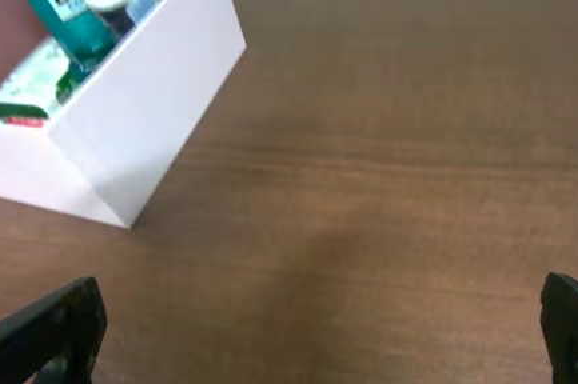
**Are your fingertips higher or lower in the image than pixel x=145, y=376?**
higher

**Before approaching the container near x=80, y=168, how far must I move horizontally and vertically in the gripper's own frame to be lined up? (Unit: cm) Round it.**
left: 12cm and down: 4cm

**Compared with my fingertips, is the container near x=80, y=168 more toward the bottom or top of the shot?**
top

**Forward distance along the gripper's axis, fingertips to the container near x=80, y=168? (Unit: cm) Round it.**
13cm

